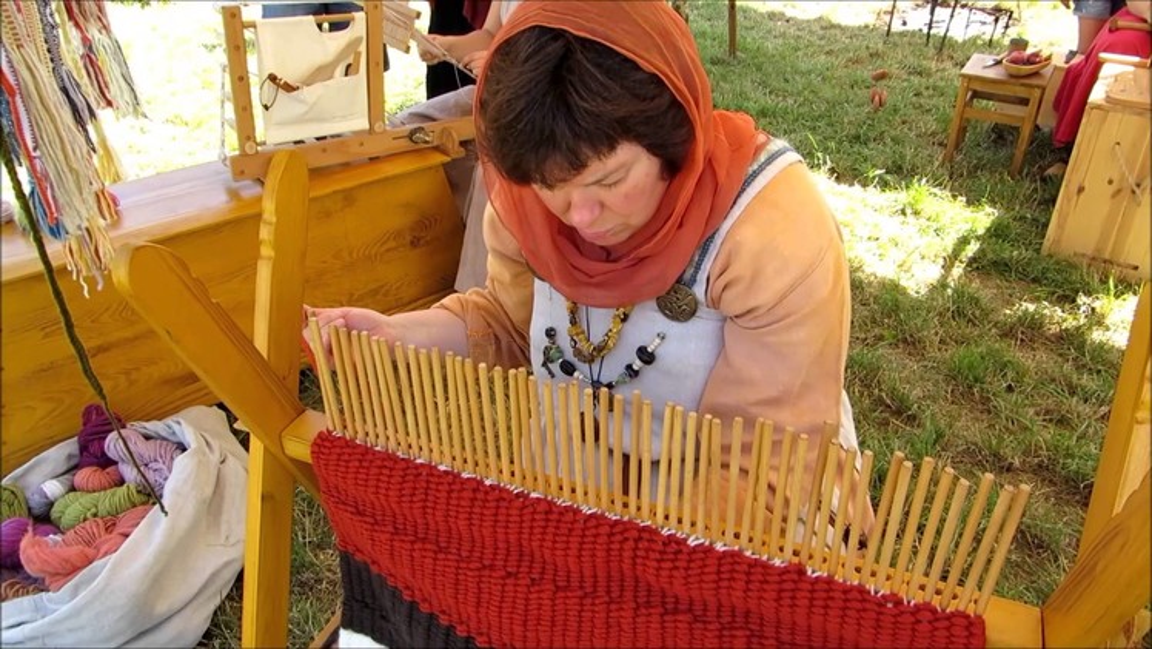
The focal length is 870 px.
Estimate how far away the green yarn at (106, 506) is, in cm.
198.0
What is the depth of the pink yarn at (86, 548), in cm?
180.4
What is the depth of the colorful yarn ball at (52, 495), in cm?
193.3
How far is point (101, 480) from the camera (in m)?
2.033
